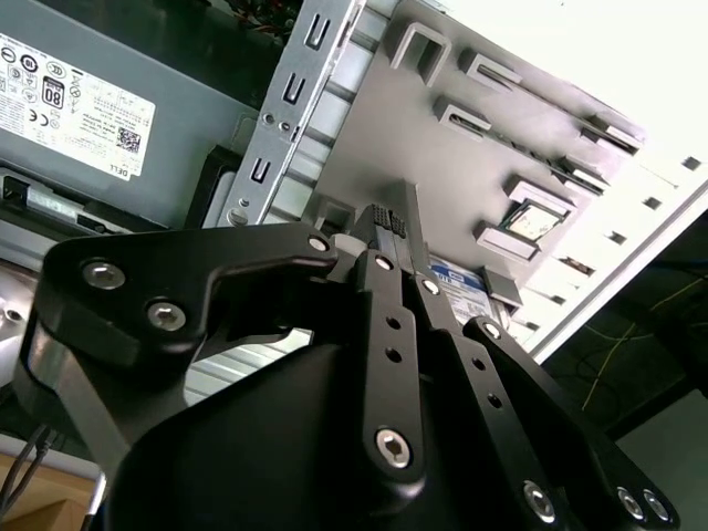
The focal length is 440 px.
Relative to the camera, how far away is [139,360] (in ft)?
0.219

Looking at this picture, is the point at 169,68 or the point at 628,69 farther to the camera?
the point at 628,69

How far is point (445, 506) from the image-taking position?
6.8cm

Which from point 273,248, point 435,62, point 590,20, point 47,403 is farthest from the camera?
point 590,20

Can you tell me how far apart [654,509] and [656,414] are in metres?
2.011

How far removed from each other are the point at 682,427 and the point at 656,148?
1.698 m

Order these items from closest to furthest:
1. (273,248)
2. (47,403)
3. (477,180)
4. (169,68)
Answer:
(47,403)
(273,248)
(169,68)
(477,180)

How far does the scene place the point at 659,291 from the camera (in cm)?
136.9

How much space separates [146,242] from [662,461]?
2.053 metres

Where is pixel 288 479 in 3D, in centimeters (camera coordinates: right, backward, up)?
(-0.9, -6.1, -3.0)

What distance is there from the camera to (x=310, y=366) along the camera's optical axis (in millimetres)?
83

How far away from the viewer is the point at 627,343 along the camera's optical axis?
149.9cm

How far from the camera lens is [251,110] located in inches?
7.40

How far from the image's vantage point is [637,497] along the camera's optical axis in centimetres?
8.2

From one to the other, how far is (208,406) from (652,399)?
2013 millimetres

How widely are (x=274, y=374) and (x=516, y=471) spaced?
43 millimetres

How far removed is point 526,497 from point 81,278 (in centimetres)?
7.8

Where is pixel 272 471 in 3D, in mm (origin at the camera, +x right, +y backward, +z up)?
(-11, -61, -29)

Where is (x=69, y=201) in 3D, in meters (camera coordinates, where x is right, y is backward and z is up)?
(-0.136, -0.208, 0.029)

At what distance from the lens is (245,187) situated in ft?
0.631

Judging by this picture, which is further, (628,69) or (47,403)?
(628,69)

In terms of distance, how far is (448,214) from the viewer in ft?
1.240

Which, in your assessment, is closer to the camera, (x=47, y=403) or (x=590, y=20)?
(x=47, y=403)
